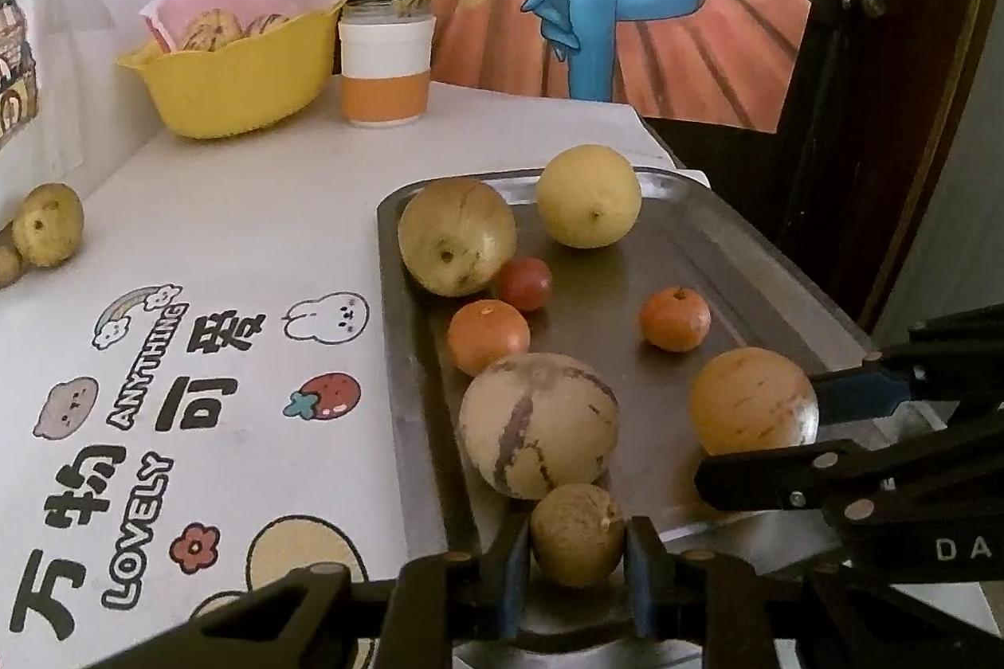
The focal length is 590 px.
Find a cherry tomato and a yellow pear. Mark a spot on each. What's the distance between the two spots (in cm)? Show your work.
Cherry tomato: at (526, 283), depth: about 25.9 cm
Yellow pear: at (588, 196), depth: about 28.4 cm
Offset across the image: about 5.7 cm
Depth offset = 28.4 - 25.9 = 2.5 cm
Distance = sqrt(offset across the image^2 + depth offset^2) = sqrt(5.7^2 + 2.5^2) = 6.2 cm
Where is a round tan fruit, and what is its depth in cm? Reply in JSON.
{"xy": [751, 401], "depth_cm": 17.4}
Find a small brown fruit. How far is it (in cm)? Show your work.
Pixel: (576, 534)
Edges: (576, 483), (576, 588)
Size in pixels = 588 - 483 = 105 px
True size: about 2.7 cm
Depth = focal length * true size / size in pixels = 590 * 2.7 / 105 = 15.2 cm
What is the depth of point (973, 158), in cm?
62.5
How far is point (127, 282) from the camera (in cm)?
25.7
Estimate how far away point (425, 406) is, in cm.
20.7
